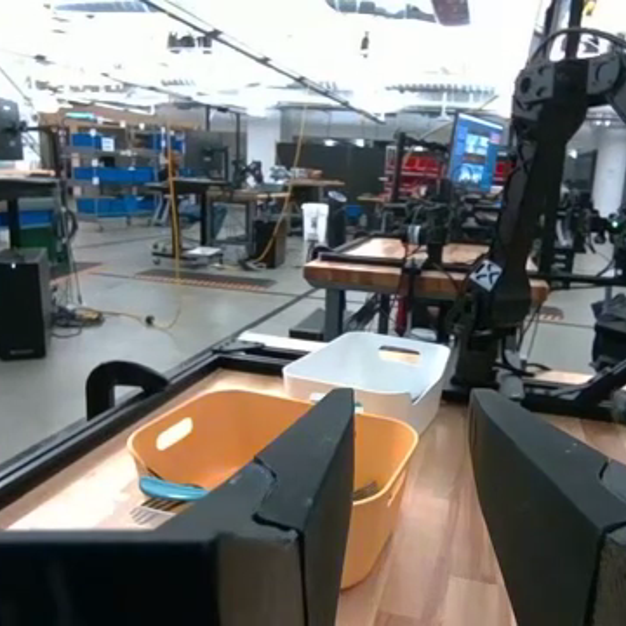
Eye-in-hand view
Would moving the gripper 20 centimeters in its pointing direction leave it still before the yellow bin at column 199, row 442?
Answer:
Yes.
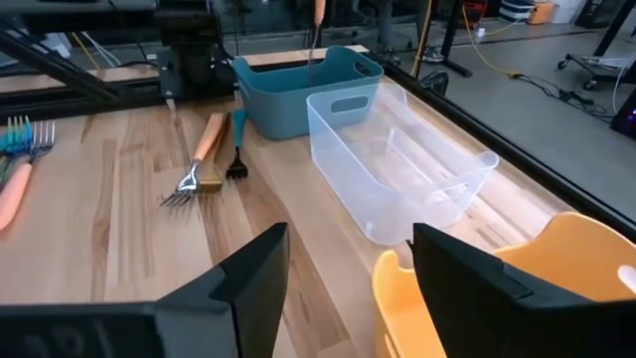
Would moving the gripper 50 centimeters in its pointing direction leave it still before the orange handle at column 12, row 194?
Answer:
No.
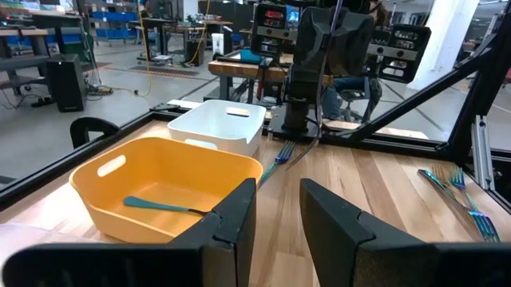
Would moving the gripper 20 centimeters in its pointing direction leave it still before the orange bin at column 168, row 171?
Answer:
Yes.
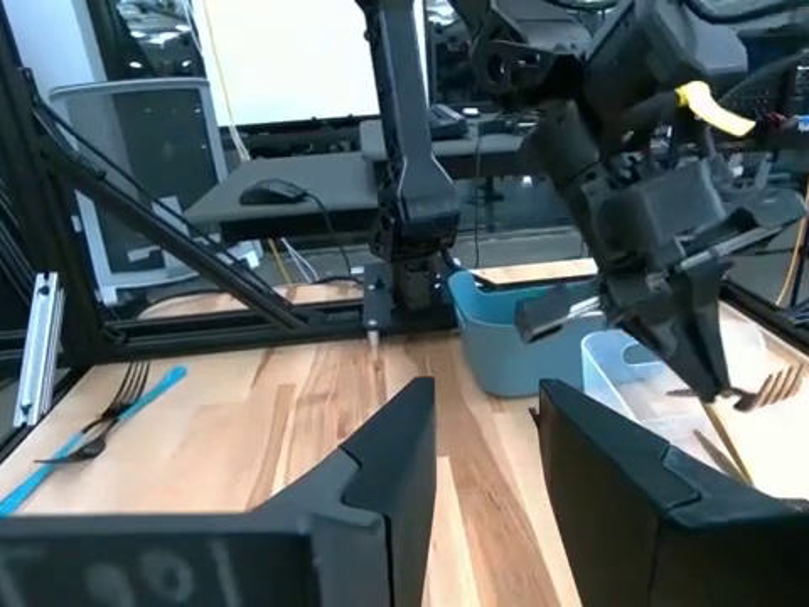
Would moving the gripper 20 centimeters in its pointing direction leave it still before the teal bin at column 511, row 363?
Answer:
Yes.
